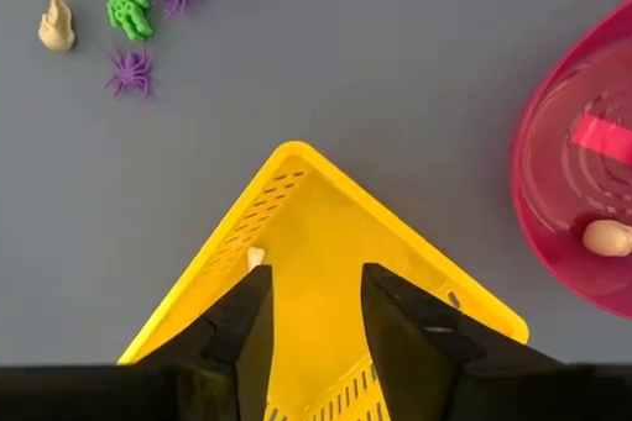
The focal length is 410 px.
Query: Along the camera's axes, how far is it from the skull @ <609, 237> to the yellow tray @ <309, 247> in each of left/right, up/down and forward/back? Answer in centimetres. Count right and down and forward as positive.
Result: -11.8, +0.7, +4.6
Query: The pink bowl @ <553, 147> left or right of gripper?
Result: right
Query: In the image, is the yellow tray @ <309, 247> down or up with respect to the pink bowl @ <553, 147>?
Result: down
Query: Moving forward 5.2 cm, would the gripper's fingertips stop short of the pink bowl @ <553, 147>?
Result: Yes
